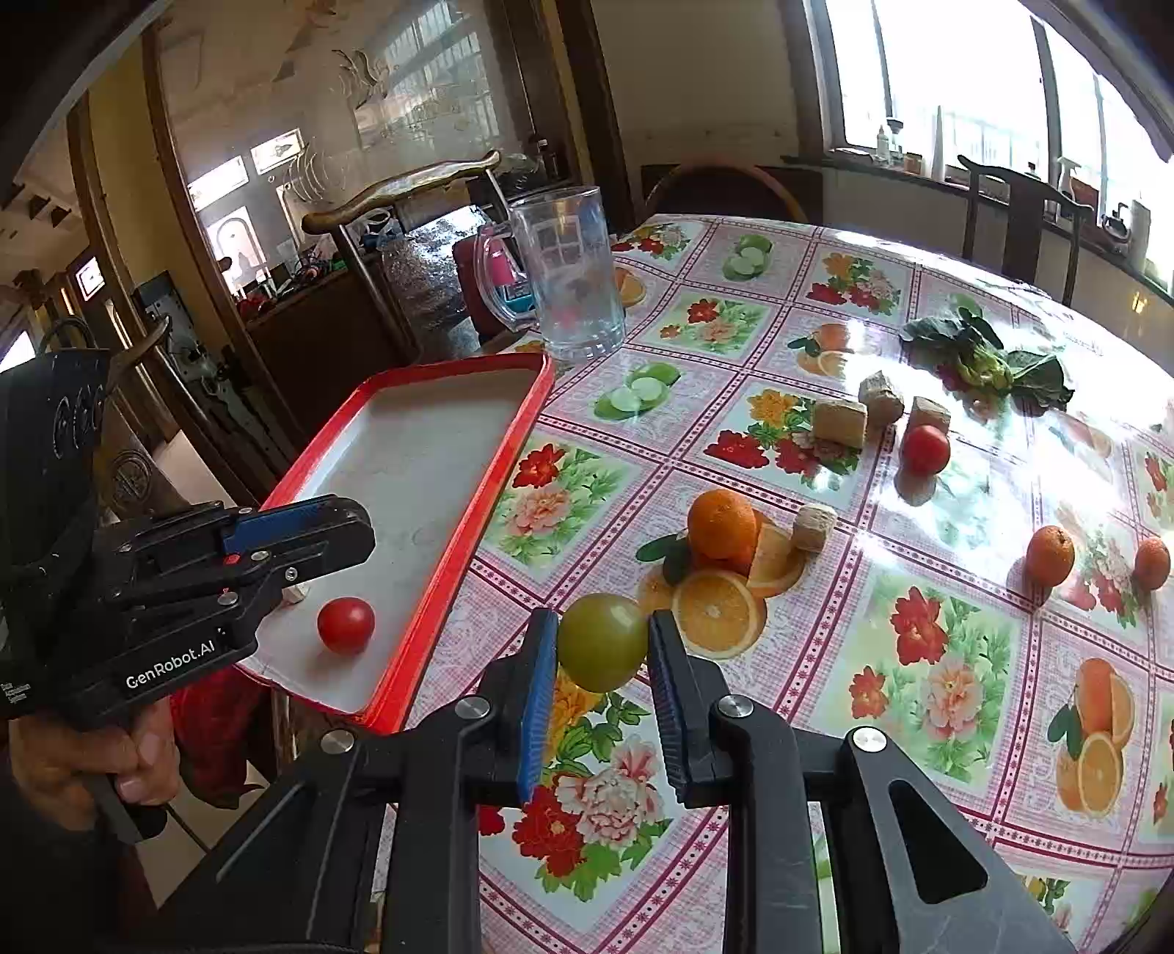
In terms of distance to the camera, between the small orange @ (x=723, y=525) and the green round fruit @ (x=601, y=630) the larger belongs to the small orange.
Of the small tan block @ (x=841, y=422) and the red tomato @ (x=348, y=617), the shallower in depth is the red tomato.
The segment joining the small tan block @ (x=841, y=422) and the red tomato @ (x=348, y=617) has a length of 31 cm.
